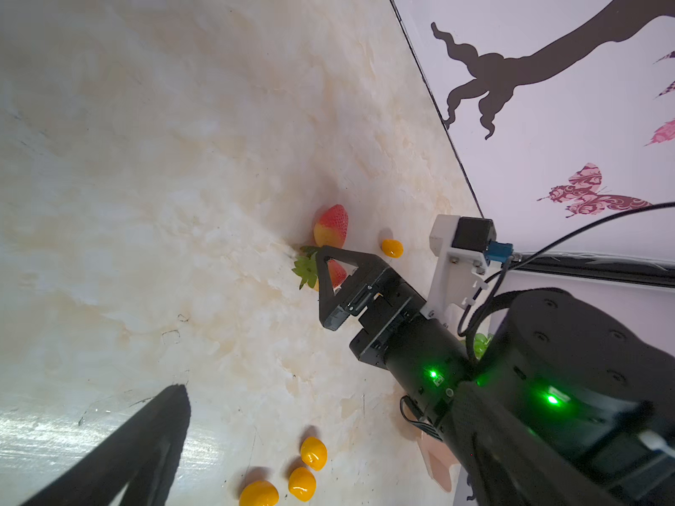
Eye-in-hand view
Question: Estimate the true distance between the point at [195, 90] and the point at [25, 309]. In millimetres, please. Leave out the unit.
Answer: 175

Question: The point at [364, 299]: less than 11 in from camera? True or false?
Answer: True

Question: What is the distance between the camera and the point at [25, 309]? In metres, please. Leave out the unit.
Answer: 0.152

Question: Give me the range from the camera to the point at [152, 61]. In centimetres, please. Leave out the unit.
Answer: 18.6

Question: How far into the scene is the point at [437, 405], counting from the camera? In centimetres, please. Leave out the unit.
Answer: 19.6

